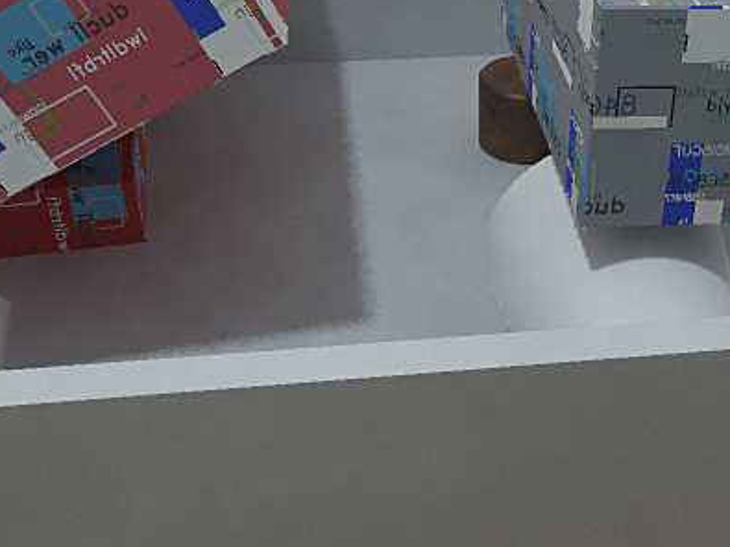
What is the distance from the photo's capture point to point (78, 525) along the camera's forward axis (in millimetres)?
273

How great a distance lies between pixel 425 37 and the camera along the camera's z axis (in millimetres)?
631

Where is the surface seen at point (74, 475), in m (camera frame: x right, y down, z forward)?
(-0.060, 0.043, 0.265)

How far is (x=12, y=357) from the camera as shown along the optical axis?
0.45 metres

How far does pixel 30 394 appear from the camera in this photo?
10.04 inches

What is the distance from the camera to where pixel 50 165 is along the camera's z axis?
391 mm

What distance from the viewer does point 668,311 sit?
0.34m

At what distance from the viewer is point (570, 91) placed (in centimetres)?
35.5

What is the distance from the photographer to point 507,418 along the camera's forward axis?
26.2 centimetres

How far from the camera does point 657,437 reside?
26.7 centimetres
